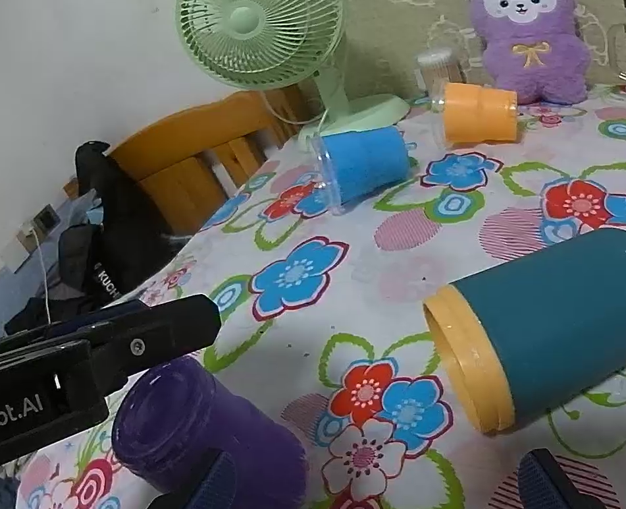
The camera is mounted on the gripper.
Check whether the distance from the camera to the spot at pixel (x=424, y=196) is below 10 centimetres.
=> No
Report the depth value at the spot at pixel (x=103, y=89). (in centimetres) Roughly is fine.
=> Estimated at 90 centimetres.
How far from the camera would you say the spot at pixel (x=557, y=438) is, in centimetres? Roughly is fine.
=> Maybe 14 centimetres.
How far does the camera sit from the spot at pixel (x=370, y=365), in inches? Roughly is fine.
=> 9 inches.
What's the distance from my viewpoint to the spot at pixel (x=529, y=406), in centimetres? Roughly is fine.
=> About 13 centimetres.
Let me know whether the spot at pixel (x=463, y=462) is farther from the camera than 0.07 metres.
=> Yes
